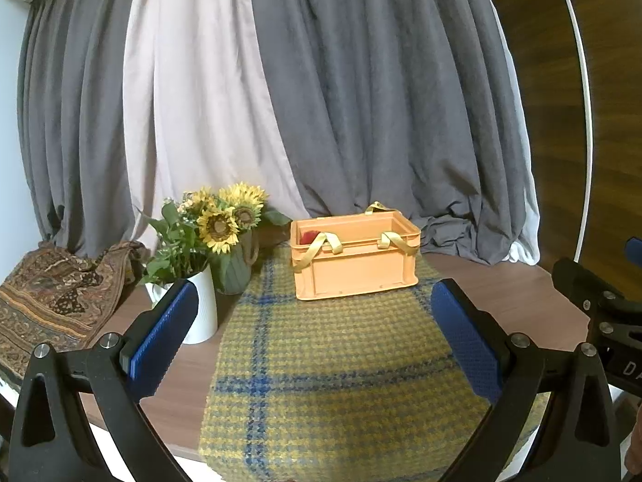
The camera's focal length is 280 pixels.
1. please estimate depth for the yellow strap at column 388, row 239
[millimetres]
580 millimetres
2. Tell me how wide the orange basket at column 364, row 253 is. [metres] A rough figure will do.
0.29 metres
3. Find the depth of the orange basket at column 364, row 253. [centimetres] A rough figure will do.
60 centimetres
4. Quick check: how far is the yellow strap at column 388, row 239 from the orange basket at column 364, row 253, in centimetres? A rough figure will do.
6 centimetres
